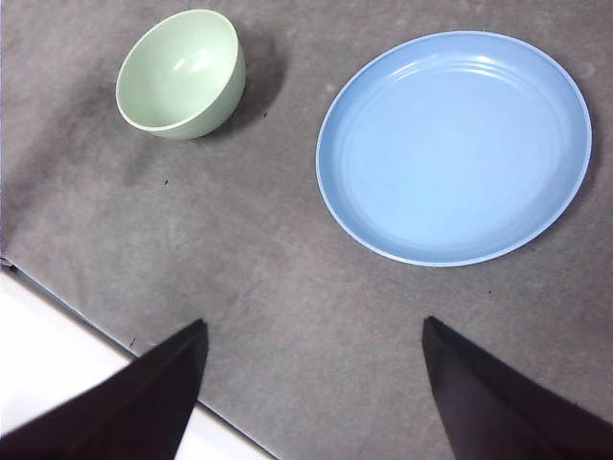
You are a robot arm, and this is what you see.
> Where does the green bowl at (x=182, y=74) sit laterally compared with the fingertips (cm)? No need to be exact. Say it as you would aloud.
Left by fourteen centimetres
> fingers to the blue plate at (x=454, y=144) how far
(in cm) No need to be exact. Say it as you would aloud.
Twenty-seven centimetres
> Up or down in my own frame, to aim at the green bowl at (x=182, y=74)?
Up
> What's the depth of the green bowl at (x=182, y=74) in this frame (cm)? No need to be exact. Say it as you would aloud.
Forty-seven centimetres
